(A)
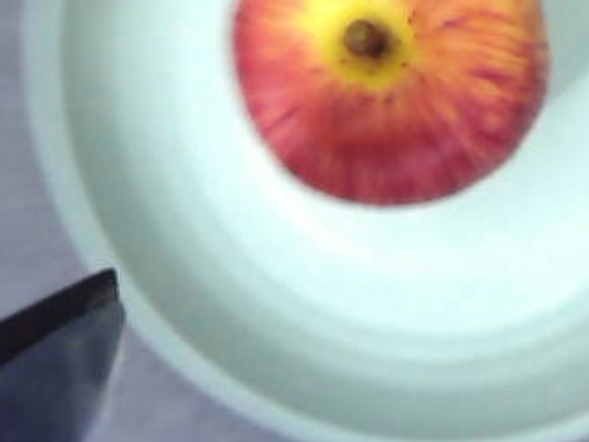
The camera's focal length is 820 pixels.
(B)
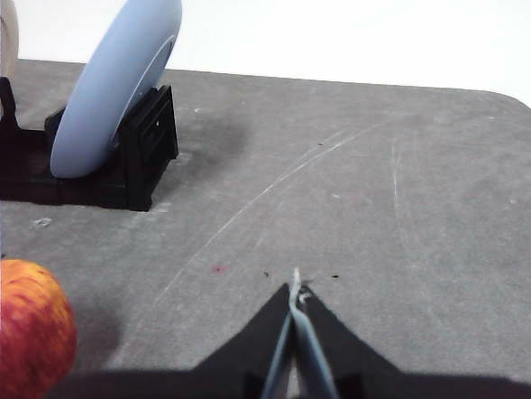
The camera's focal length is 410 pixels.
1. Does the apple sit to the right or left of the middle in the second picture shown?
left
